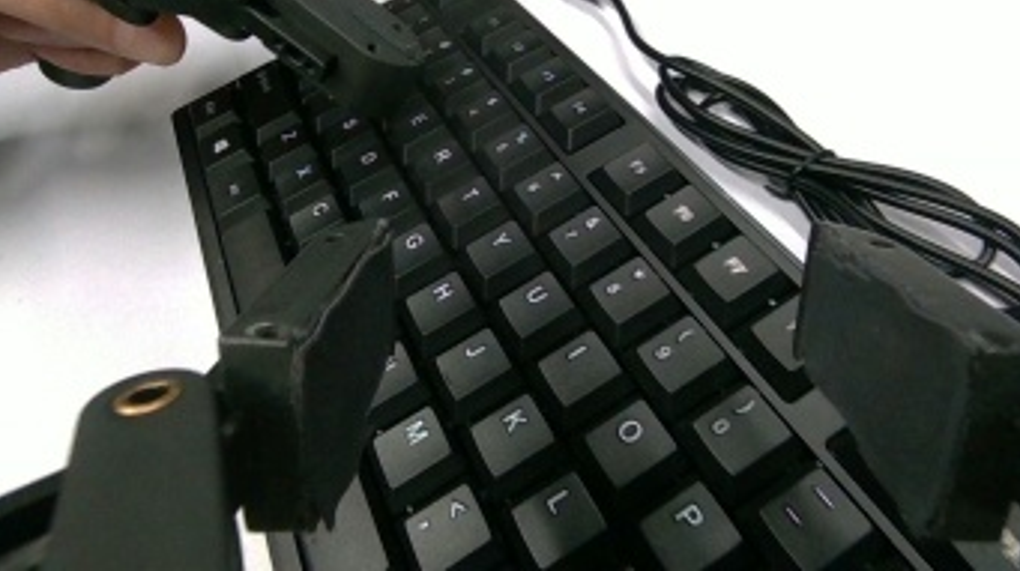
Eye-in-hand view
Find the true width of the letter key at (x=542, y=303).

I'd say 1.5 cm.

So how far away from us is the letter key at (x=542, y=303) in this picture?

15.0 cm or so.

